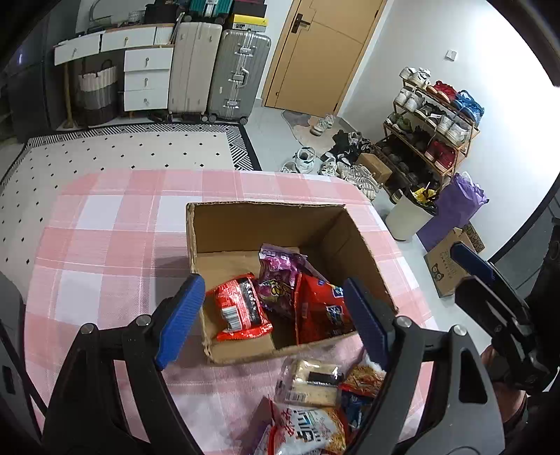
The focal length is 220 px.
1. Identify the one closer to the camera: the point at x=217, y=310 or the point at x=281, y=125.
Pretty sure it's the point at x=217, y=310.
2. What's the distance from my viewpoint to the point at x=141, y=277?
It's roughly 24.1 centimetres from the lens.
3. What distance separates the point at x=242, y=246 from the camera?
30.0 centimetres or so.
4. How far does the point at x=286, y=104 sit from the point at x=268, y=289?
Best guess: 221.7 centimetres.
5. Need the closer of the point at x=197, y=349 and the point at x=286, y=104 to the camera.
Going with the point at x=197, y=349.
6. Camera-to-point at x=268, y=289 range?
It's about 25.2 centimetres away.
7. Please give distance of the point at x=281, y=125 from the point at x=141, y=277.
I'd say 180.4 centimetres.
